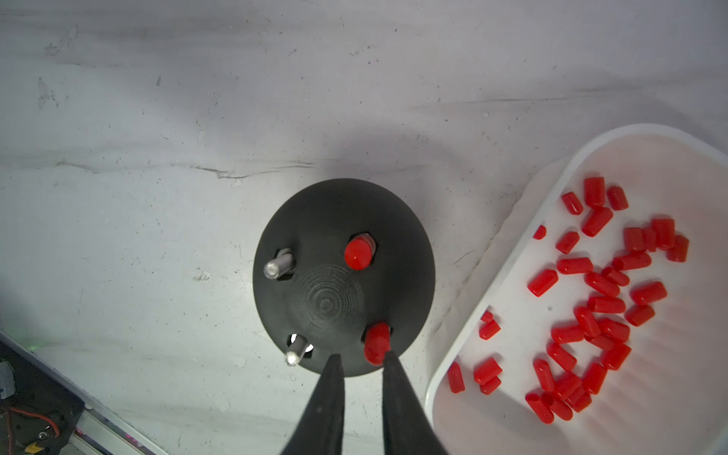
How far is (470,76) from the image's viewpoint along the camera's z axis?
0.22m

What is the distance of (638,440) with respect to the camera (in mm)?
184

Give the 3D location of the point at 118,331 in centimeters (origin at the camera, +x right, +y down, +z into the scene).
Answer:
(-25.2, 10.6, 26.6)

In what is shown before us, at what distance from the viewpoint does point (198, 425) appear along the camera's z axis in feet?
0.86

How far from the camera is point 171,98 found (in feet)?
0.81

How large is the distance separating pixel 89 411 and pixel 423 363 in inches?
14.34

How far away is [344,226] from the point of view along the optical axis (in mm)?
126

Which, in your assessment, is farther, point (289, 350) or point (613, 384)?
point (613, 384)

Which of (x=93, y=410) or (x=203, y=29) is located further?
(x=93, y=410)

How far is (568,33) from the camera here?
210mm

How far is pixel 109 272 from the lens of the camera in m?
0.26

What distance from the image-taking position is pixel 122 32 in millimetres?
248

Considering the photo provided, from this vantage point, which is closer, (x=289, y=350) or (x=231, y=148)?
(x=289, y=350)

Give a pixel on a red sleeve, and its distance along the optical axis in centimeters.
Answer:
(377, 342), 11.0 centimeters

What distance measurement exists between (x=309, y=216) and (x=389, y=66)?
165mm

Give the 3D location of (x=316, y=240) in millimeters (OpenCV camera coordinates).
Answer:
(-21, 9, 124)

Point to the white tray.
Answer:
(669, 157)

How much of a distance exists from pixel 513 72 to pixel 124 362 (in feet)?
1.50

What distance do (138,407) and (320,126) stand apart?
13.04 inches
